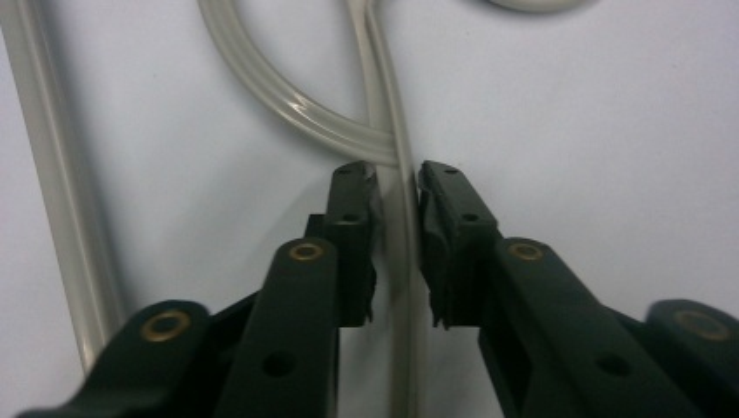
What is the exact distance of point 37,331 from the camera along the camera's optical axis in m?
0.098

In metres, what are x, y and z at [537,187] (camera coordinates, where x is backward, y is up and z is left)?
(-0.112, 0.007, -0.050)

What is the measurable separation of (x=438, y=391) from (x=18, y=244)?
118 millimetres

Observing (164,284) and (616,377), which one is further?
(164,284)

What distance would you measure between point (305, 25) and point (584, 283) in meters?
0.111

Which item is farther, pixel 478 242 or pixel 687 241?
pixel 687 241

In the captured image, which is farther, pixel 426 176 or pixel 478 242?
pixel 426 176

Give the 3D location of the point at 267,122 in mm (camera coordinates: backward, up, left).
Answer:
(-104, 24, 28)

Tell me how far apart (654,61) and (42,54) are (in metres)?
0.179

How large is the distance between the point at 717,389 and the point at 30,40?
6.47 inches

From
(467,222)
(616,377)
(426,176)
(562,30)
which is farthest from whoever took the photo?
(562,30)

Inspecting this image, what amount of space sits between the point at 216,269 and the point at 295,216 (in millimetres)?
31

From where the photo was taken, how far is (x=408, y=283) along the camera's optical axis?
0.319 ft

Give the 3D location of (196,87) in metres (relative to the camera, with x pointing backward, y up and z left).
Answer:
(-0.105, 0.034, 0.049)

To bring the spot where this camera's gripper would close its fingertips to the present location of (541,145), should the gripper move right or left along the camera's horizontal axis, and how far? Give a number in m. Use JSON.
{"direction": "right", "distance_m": 0.047}

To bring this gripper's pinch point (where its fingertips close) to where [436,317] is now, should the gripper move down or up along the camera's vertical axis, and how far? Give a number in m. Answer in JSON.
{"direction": "down", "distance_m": 0.029}

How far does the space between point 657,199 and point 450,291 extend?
0.256 feet

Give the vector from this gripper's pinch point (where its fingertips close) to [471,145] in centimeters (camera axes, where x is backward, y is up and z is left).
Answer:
(-0.6, 1.5, -2.6)

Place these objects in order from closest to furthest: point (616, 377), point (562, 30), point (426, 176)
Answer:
point (616, 377), point (426, 176), point (562, 30)

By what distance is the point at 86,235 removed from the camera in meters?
0.097

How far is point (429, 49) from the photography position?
11.8cm

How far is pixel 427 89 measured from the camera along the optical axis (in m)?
0.116

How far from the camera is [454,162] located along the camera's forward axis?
113mm

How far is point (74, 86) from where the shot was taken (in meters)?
0.106

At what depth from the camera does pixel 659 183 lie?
0.112m

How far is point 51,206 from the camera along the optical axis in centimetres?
9.8

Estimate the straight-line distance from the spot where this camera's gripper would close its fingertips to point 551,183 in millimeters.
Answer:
50
